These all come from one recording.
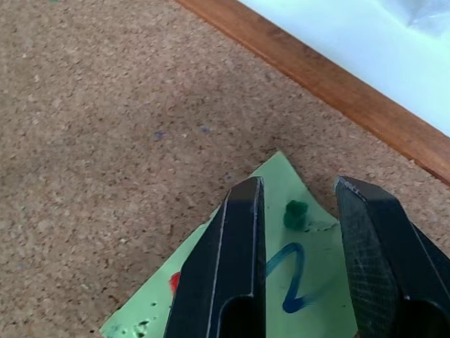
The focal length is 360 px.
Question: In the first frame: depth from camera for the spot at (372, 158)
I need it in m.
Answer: About 0.134 m

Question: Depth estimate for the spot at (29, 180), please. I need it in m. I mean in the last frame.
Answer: About 0.118 m

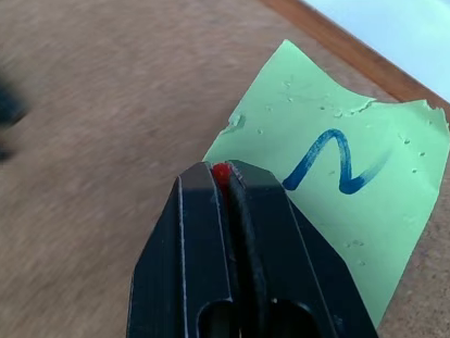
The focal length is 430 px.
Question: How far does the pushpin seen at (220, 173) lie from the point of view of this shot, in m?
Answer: About 0.091 m

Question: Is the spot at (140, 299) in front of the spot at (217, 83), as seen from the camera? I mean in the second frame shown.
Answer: Yes

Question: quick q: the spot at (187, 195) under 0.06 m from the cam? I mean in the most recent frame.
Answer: No

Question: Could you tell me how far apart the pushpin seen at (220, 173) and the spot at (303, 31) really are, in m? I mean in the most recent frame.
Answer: About 0.193 m

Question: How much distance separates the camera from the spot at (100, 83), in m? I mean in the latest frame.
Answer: About 0.212 m

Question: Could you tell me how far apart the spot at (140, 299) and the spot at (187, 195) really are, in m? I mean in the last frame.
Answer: About 0.021 m

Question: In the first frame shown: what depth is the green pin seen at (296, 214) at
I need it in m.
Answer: About 0.120 m

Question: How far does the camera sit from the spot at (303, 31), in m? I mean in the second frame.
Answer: About 0.259 m

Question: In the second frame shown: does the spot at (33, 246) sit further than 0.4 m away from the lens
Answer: No

